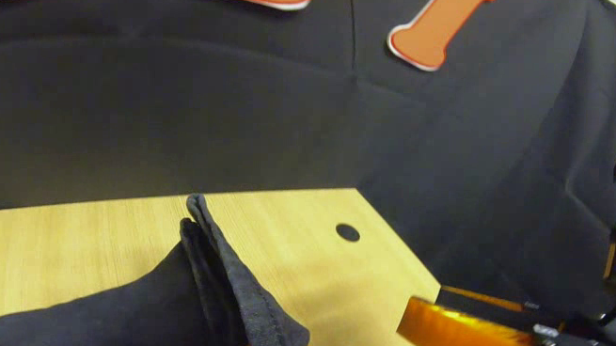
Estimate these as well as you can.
how much further is point (x=358, y=107) than point (x=77, y=70) from the cam
A rough figure will do. Write numbers in words. twenty-eight centimetres
What's the distance to point (x=138, y=108) from the camera position? A rough figure will do. Write numbers in words. thirty-four centimetres
In this photo, does point (x=473, y=184) lie less than 42 centimetres from the point the shot was taken from? Yes or no? no
Of point (x=100, y=201) and point (x=71, y=221), which has the smaller depth? point (x=71, y=221)
At what distance from the camera does point (x=471, y=65) appear? A rough figure will do. Write numbers in words. fifty-six centimetres
Find the real distance, not the image one, between point (x=77, y=70) and point (x=471, y=65). A rough figure will do. Write numbers in words. seventy centimetres
how far point (x=138, y=108) from point (x=358, y=107)
A rough figure will do. Write numbers in words. thirty-six centimetres
